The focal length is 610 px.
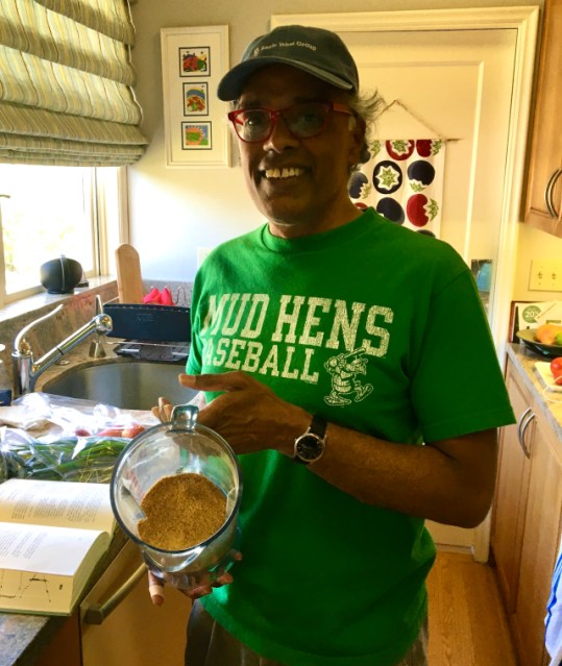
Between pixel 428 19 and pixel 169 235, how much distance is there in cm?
127

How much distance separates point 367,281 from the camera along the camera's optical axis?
872mm

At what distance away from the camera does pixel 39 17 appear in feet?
5.85

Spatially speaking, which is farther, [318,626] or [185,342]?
[185,342]

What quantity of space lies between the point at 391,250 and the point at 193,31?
182 cm

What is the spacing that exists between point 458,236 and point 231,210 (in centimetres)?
90

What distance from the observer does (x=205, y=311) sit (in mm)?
1059

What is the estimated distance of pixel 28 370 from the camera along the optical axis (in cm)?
162

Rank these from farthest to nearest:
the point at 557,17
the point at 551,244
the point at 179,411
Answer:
the point at 551,244 > the point at 557,17 > the point at 179,411

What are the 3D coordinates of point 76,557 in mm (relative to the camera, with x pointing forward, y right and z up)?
(894, -298, -326)

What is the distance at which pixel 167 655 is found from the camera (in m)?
1.39

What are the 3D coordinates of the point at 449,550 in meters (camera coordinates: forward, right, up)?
(2.59, 0.71, -0.92)

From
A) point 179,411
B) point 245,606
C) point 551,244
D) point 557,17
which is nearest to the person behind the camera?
point 179,411

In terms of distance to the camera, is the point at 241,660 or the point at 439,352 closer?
the point at 439,352

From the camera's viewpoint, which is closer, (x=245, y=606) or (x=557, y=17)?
(x=245, y=606)

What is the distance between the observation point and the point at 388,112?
2.33 metres

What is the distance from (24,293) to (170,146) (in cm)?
84

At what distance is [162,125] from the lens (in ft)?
8.11

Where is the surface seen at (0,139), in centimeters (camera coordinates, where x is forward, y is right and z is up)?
(162, -74, 51)

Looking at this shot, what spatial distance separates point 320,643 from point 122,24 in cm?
222

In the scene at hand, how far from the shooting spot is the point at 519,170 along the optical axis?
223cm

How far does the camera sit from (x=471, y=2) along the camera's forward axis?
2.16 m

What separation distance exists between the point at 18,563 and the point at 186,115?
1.93 m
